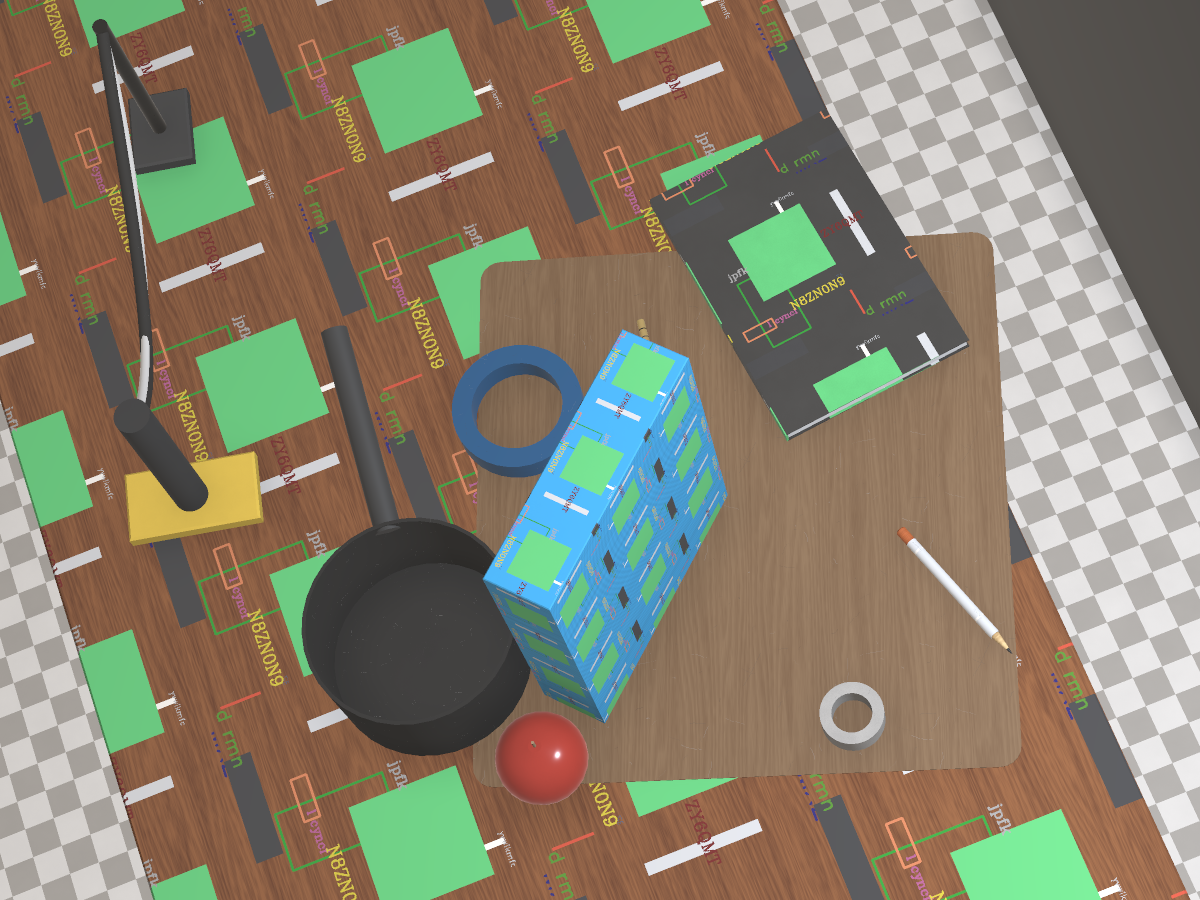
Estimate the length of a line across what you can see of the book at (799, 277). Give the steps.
Real span ≈ 17.1 cm
Edges: (719, 324), (896, 222)
Apparent span = sqrt((896 - 719)^2 + (324 - 222)^2) = 204 px
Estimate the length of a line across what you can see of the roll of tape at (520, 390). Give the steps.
Real span ≈ 11.2 cm
Edges: (479, 464), (544, 349)
Apparent span = sqrt((544 - 479)^2 + (464 - 349)^2) = 132 px
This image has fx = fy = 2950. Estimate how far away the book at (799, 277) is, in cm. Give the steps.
Distance = focal length * real span / apparent span = 2950 * 17.1 / 204 = 247.3 cm
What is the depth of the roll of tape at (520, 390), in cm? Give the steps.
Distance = focal length * real span / apparent span = 2950 * 11.2 / 132 = 250.3 cm
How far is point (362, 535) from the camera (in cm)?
232.5
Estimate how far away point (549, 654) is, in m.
2.21
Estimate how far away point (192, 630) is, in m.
2.42
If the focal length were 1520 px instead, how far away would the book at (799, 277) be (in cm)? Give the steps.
Distance = focal length * real span / apparent span = 1520 * 17.1 / 204 = 127.4 cm
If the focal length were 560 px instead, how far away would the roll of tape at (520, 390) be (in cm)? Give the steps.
Distance = focal length * real span / apparent span = 560 * 11.2 / 132 = 47.5 cm
